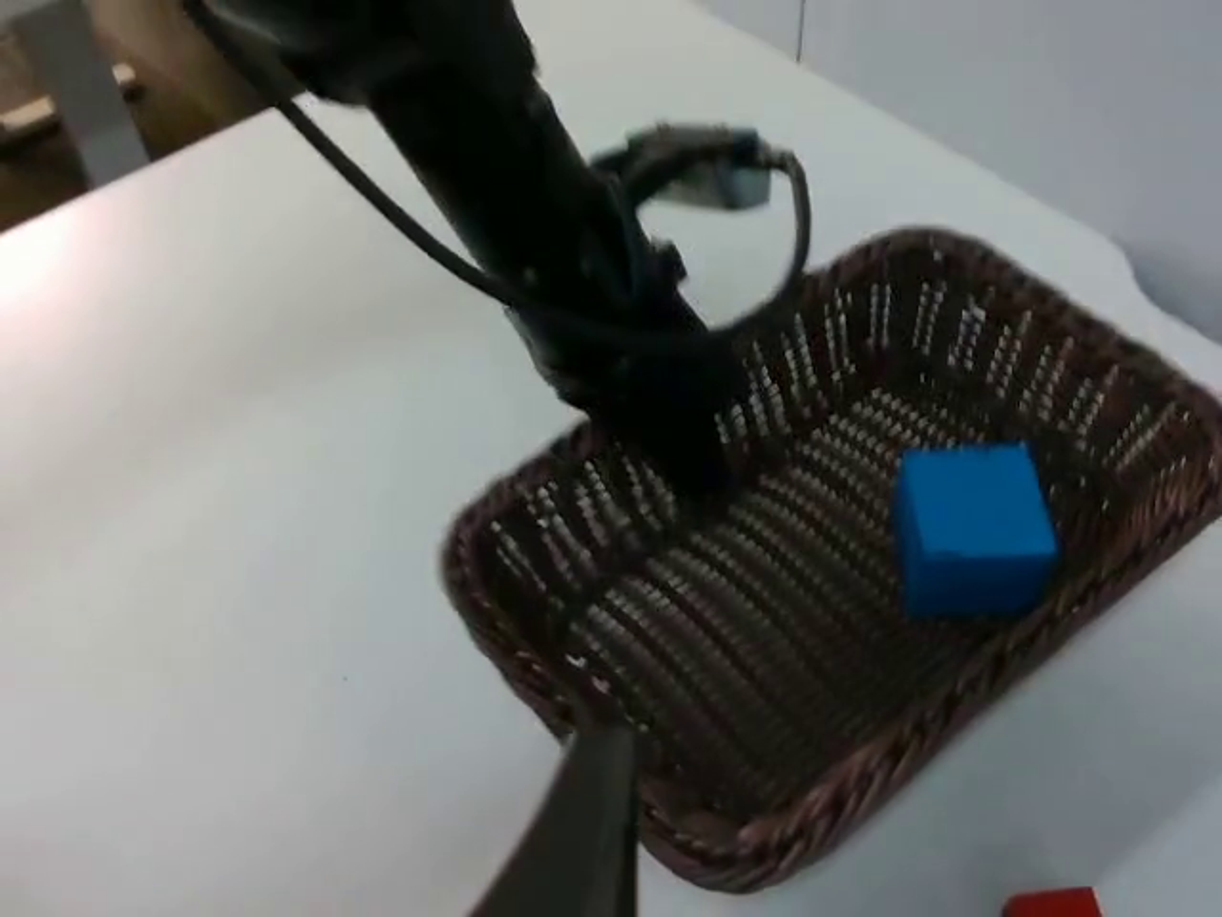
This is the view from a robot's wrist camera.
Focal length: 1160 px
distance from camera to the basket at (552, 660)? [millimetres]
483

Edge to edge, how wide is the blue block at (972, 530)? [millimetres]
64

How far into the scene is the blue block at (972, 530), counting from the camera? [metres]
0.487

